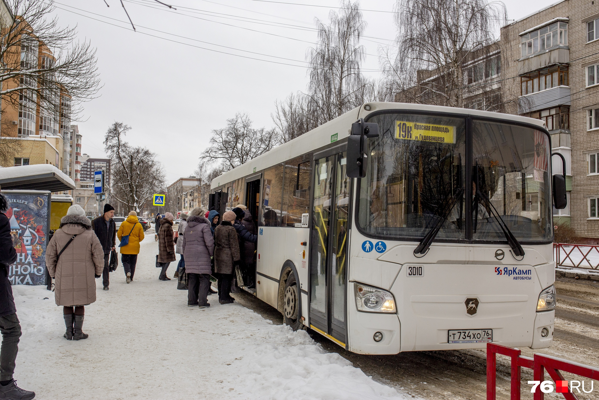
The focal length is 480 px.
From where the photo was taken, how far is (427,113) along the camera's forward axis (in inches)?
205

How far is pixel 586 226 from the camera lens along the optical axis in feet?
98.1

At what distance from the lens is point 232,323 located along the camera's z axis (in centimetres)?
743

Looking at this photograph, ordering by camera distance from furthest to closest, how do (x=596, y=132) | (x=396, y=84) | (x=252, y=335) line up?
1. (x=596, y=132)
2. (x=396, y=84)
3. (x=252, y=335)

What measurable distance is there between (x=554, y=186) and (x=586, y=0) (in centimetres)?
3084

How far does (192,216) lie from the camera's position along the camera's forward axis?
8.94 m

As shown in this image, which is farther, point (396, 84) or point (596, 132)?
point (596, 132)

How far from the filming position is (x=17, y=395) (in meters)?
4.15

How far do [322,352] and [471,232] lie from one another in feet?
7.39

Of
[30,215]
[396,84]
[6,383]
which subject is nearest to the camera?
[6,383]

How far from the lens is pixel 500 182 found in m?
5.18

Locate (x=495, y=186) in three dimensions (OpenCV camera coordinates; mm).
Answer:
(2111, -143, 5152)

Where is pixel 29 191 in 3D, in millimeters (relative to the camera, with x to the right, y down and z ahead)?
(-5607, -180, 9945)

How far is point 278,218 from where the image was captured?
7980 mm

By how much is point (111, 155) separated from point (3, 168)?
139 ft

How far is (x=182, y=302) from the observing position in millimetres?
9523

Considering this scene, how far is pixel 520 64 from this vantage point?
32844 mm

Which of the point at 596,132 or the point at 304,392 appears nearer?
the point at 304,392

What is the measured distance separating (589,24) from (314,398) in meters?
33.6

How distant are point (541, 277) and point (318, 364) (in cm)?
260

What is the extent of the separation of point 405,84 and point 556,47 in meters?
14.1

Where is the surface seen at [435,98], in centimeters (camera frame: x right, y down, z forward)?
(628, -469, 2208)

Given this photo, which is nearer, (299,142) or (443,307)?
(443,307)
